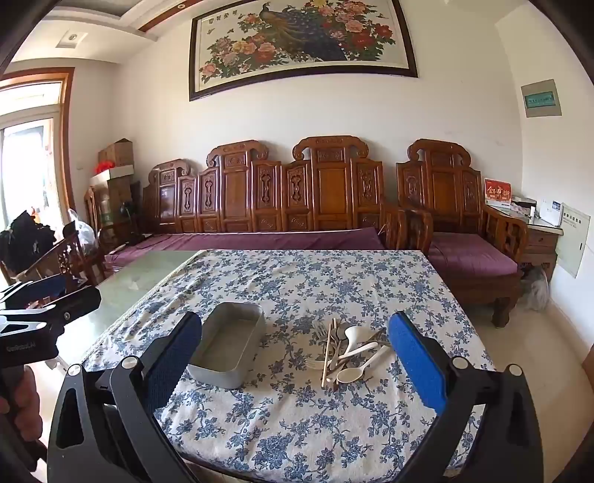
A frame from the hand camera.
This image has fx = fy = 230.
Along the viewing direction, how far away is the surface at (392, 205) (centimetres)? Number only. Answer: 120.0
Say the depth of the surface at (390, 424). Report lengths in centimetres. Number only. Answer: 26.2
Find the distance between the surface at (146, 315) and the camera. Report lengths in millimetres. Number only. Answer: 560
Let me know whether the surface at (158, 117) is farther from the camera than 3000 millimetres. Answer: no
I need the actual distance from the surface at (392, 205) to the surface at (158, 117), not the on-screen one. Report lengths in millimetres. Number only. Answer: 2126
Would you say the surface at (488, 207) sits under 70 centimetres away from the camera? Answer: no
